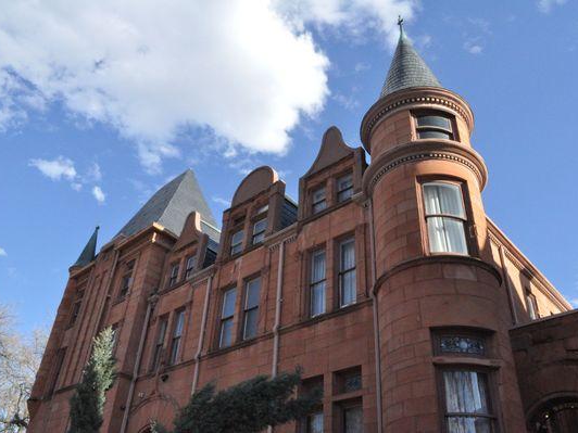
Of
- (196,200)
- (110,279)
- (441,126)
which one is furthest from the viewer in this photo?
(196,200)

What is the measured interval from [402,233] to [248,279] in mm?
7544

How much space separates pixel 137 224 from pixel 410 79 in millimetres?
17988

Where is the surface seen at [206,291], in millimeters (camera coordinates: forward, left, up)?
(20347, 3167, -2894)

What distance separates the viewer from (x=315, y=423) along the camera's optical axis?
45.6 feet

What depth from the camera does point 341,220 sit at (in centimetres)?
1659

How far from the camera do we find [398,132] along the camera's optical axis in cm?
1533

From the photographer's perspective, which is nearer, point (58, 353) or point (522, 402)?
point (522, 402)

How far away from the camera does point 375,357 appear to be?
13.0 metres

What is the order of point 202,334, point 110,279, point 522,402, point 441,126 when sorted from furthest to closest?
point 110,279, point 202,334, point 441,126, point 522,402

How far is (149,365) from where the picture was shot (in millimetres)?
20735

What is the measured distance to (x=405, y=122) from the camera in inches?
607

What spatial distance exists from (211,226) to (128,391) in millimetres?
10255

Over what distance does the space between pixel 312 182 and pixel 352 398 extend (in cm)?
817

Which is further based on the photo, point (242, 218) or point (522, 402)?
point (242, 218)

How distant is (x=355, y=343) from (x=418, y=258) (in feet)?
9.91

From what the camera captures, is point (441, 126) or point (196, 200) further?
point (196, 200)

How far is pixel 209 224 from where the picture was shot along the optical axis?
28597 millimetres

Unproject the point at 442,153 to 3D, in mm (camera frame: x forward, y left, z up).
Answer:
(14288, -4138, 1696)

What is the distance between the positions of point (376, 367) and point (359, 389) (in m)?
0.98

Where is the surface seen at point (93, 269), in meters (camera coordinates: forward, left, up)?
(27.92, 10.36, -2.83)

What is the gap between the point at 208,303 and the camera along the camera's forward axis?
19895 millimetres

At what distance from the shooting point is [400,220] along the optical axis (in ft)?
44.4
